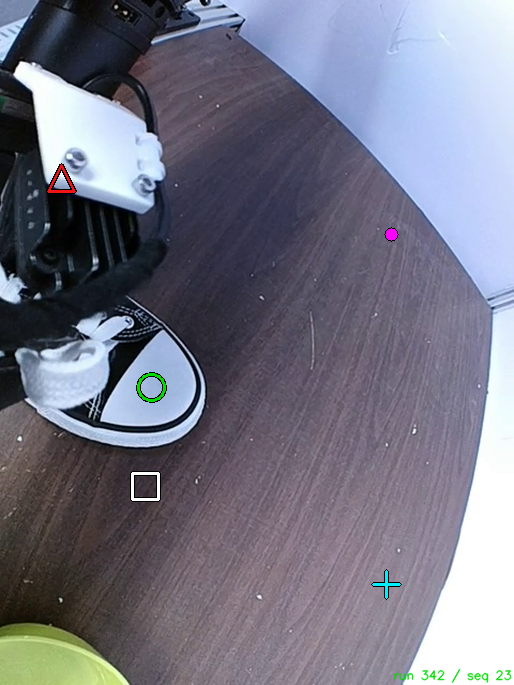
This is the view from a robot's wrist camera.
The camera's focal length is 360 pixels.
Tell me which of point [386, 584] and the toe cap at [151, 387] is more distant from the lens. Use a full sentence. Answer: From the camera's viewpoint, the farther of point [386, 584] and the toe cap at [151, 387] is point [386, 584].
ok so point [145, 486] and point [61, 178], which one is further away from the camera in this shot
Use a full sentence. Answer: Looking at point [145, 486] and point [61, 178], the one further back is point [145, 486].
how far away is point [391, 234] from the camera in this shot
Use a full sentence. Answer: The range from the camera to point [391, 234] is 18.1 inches.
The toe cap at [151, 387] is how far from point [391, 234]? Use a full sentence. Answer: As the crow flies, point [391, 234] to the toe cap at [151, 387] is 15.5 inches.
